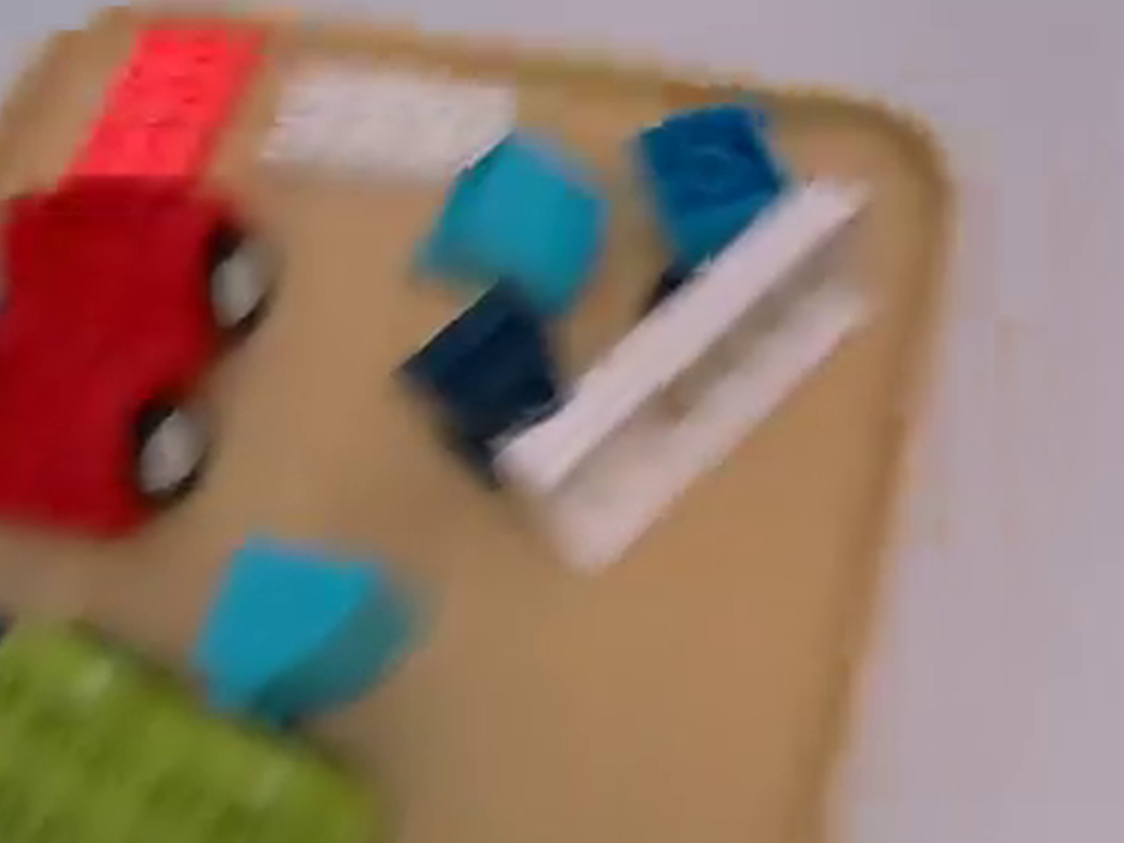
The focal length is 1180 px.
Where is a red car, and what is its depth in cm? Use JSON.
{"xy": [83, 352], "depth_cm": 27.9}
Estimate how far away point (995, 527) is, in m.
0.277
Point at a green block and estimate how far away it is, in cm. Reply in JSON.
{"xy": [119, 802], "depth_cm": 23.7}
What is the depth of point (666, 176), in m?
0.288
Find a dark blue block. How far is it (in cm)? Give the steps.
Pixel: (481, 379)
Endpoints: (441, 431), (551, 332)
Size in the image = √((551 − 441)² + (431 − 332)²) = 148 px
True size ≈ 3.3 cm
Depth = focal length × true size / size in the image = 1180 × 3.3 / 148 = 26.3 cm
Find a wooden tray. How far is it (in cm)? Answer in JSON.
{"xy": [654, 835], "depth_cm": 25.3}
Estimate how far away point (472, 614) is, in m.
0.274
